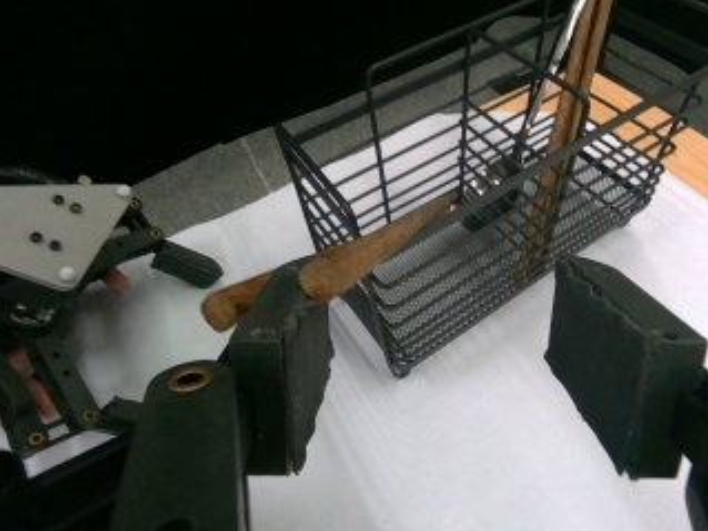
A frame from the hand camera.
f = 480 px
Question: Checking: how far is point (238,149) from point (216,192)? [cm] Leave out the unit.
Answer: 15.6

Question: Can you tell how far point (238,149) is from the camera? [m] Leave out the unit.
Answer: 1.383

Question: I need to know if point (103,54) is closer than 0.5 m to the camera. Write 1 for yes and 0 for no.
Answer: 0

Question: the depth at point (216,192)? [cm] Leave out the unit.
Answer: 130.7

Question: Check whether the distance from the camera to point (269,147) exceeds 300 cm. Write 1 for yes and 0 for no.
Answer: 0

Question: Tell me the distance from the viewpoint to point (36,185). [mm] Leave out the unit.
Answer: 234

